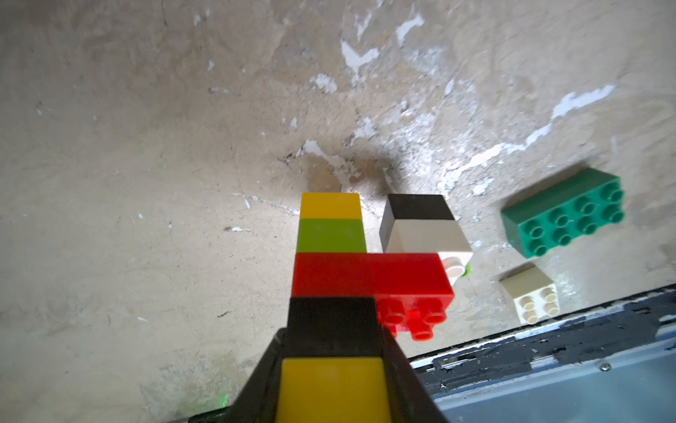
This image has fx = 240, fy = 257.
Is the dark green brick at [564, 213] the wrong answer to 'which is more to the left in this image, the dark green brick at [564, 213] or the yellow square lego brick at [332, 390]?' yes
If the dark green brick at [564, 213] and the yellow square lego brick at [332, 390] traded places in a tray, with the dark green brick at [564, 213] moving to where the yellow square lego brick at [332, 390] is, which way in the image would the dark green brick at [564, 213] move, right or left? left
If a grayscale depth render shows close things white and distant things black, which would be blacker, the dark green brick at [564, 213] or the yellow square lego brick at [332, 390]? the dark green brick
